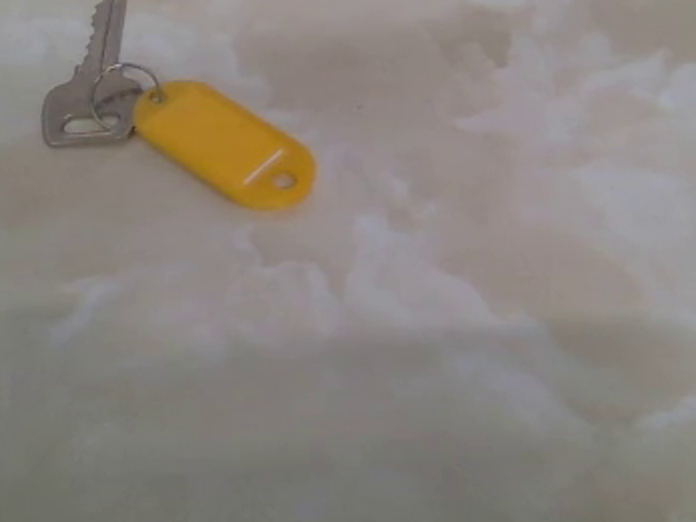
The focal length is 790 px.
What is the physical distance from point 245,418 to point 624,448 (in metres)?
0.070

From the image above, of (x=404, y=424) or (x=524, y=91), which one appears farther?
(x=524, y=91)

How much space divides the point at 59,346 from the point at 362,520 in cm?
6.9

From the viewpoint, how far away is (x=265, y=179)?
176 millimetres

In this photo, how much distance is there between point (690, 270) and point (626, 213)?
0.017m

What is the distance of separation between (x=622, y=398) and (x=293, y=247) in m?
0.072

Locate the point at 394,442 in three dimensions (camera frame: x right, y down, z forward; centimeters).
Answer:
(0.8, 3.3, 15.0)

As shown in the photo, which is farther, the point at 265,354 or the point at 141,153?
the point at 141,153

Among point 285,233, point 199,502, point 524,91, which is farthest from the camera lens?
point 524,91

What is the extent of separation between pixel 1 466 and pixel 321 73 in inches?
4.50

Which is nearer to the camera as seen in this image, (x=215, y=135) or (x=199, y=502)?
(x=199, y=502)

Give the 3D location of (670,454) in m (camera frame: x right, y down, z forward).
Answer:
(0.058, 0.035, 0.149)

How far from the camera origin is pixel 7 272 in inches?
6.61

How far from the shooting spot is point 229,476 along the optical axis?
0.481ft

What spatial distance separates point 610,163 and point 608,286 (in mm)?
32

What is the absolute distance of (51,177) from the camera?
180mm

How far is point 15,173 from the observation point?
0.181m

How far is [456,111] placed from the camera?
0.190 m

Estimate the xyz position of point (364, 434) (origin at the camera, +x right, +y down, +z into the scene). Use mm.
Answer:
(3, 32, 151)

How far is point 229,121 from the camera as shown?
182 millimetres

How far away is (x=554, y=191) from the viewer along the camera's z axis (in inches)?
7.01

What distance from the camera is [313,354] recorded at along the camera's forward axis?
0.159m

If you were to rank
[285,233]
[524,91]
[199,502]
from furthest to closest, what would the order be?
[524,91] > [285,233] > [199,502]
